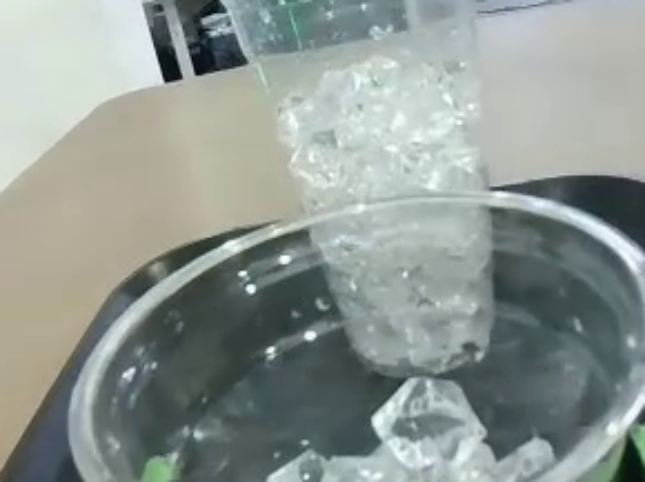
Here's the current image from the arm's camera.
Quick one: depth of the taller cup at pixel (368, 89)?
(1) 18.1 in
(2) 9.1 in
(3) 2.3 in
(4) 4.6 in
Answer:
2
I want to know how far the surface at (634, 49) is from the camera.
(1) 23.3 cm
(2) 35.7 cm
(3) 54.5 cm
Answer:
3
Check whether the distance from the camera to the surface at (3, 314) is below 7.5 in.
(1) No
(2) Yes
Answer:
1
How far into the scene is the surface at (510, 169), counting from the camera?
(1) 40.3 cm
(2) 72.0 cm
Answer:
1
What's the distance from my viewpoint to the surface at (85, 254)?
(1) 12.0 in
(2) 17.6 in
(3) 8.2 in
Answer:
2
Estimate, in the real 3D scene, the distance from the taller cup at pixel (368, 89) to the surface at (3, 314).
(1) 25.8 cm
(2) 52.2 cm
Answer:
1
